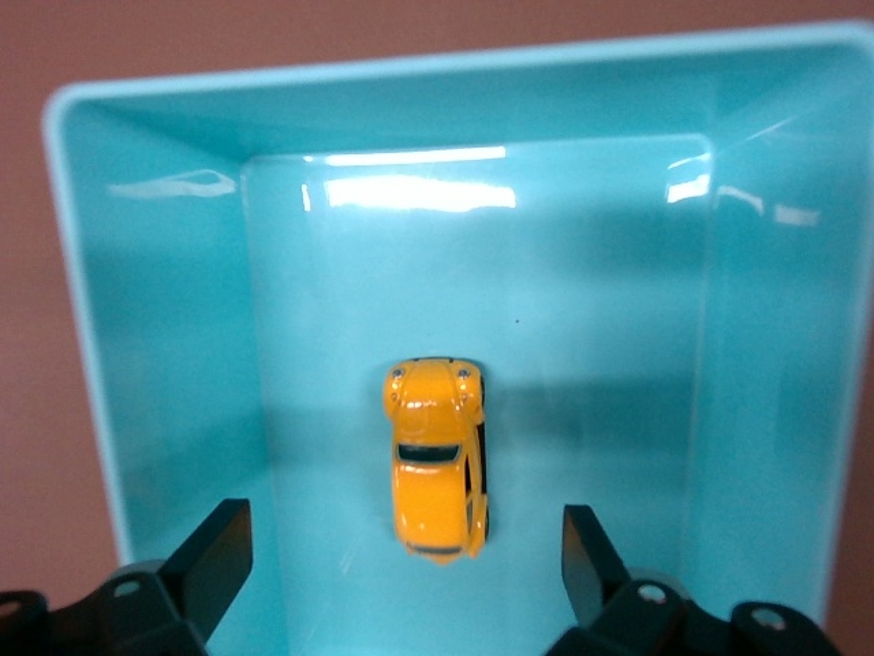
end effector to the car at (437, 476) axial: 7.3 cm
